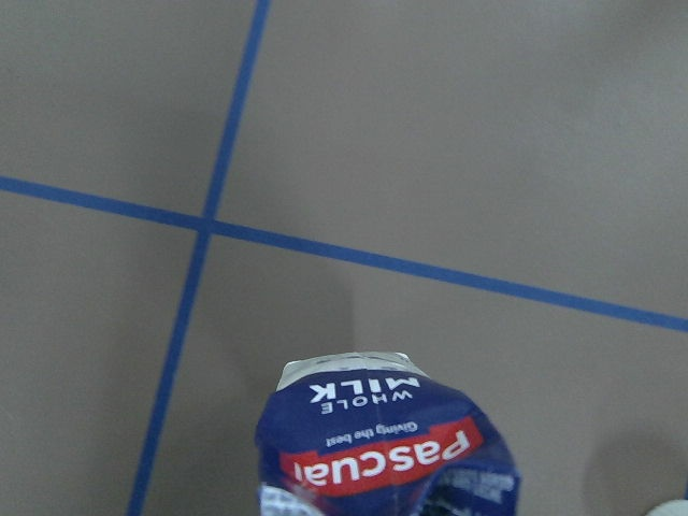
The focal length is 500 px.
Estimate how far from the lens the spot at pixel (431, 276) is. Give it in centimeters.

Roughly 36.3 centimeters from the viewpoint.

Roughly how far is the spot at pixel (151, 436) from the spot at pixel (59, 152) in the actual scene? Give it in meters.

That's roughly 0.213 meters.

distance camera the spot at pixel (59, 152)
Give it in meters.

Depth: 0.356 meters.

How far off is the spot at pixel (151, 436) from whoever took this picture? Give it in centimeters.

35.0 centimeters.

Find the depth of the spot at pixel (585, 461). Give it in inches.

I'd estimate 14.4 inches.

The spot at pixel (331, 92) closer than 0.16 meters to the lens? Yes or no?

No

